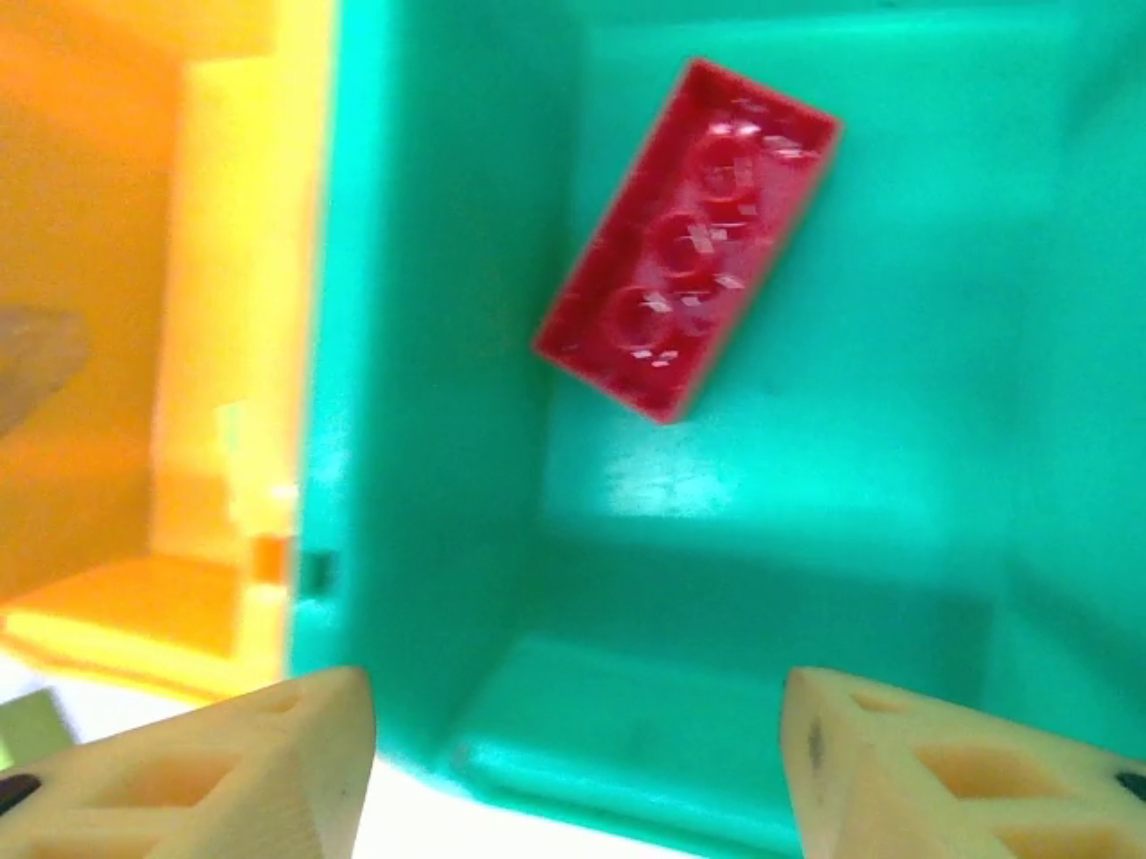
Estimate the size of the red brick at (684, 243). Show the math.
True size ≈ 6.3 cm
Edges: (602, 389), (772, 90)
Size in pixels = √((772 - 602)² + (389 - 90)²) = 344 px
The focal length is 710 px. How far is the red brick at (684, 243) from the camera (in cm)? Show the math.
Distance = focal length · true size / size in pixels = 710 · 6.3 / 344 = 13.0 cm
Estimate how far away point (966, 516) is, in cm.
14.1
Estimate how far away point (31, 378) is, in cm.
16.9
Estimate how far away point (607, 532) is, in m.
0.16
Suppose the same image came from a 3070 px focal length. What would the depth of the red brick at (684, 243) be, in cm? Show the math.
Distance = focal length · true size / size in pixels = 3070 · 6.3 / 344 = 56.2 cm
